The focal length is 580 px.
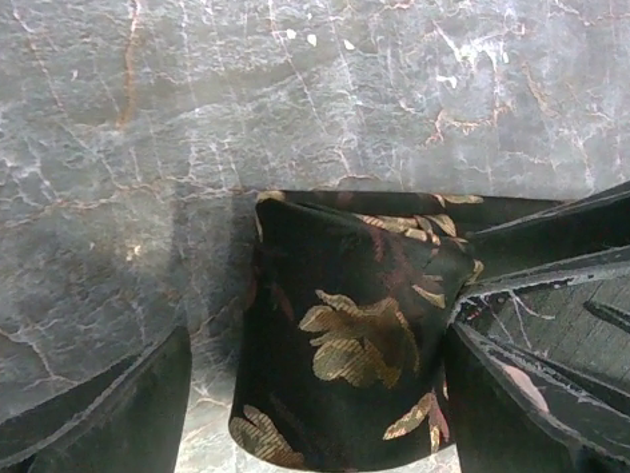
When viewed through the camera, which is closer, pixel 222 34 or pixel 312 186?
pixel 222 34

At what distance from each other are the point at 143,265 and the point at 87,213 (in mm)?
19

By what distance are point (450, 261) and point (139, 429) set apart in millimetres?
80

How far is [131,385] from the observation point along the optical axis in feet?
0.334

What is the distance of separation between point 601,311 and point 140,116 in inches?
4.92

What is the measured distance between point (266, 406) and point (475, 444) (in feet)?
0.158

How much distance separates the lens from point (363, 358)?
13.1 cm

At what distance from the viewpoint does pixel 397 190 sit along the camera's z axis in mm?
193

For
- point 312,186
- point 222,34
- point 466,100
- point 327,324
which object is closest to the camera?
point 327,324

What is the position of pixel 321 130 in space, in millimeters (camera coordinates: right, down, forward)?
(2, -31, 174)

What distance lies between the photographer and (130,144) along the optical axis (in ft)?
0.465

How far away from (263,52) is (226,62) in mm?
12

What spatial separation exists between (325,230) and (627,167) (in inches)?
8.46

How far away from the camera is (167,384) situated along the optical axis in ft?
0.401

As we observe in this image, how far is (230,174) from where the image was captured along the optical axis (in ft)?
0.518

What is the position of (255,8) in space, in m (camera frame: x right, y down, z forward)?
(-0.016, -0.061, 0.159)

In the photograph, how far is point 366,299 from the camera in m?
0.130

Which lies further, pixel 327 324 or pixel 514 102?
pixel 514 102

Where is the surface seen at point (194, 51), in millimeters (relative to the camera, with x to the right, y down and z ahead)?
(-31, -47, 150)

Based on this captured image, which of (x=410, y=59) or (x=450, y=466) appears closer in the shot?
(x=410, y=59)

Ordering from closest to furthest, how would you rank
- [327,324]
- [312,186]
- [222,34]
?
1. [327,324]
2. [222,34]
3. [312,186]

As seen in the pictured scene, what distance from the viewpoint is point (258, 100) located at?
161 millimetres

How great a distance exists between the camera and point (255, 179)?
0.162 metres
